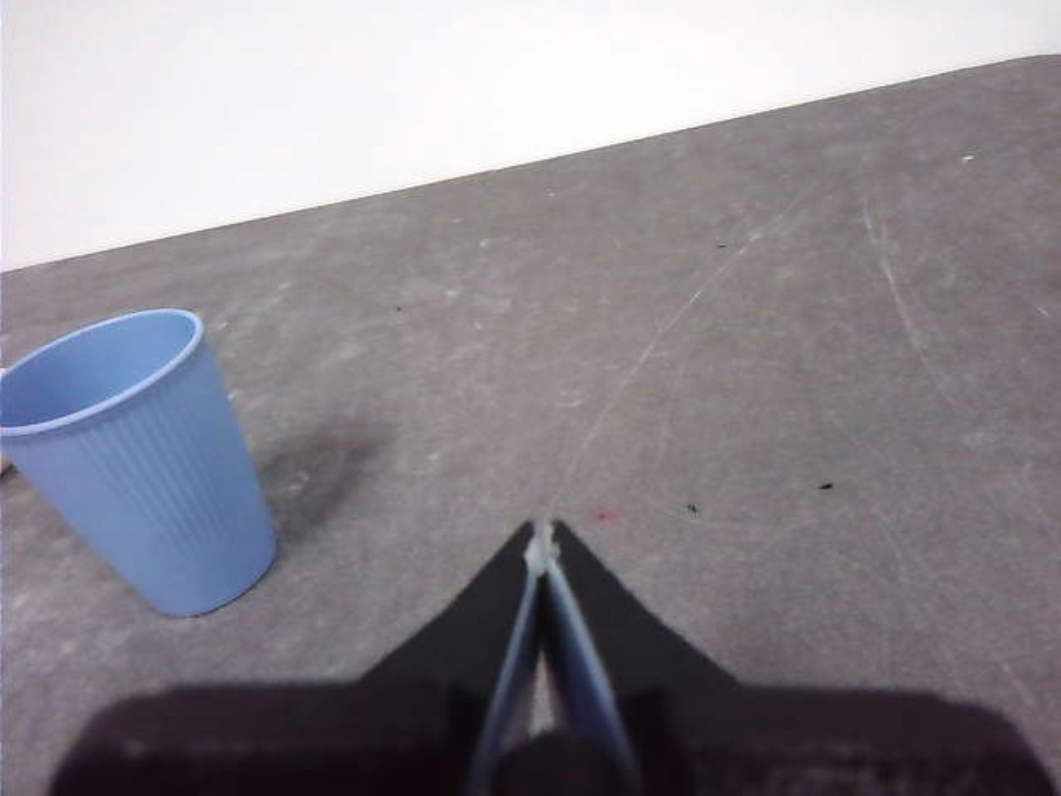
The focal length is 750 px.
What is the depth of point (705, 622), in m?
0.253
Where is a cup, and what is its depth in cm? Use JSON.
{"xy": [120, 427], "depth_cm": 25.1}
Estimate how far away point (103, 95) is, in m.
0.695
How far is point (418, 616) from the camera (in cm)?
28.3
